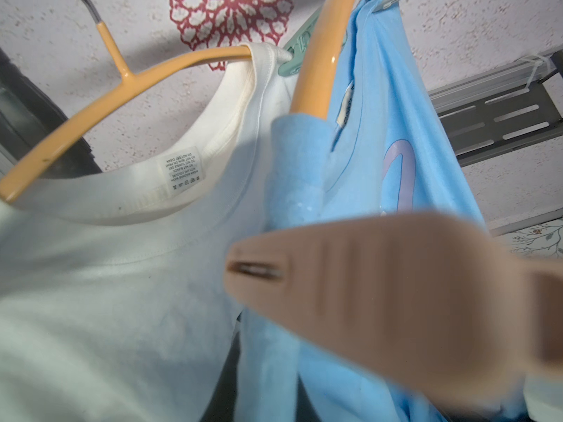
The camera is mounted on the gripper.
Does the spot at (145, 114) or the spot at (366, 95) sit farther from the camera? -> The spot at (145, 114)
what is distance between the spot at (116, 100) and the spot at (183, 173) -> 59 mm
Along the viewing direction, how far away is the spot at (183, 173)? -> 160 mm
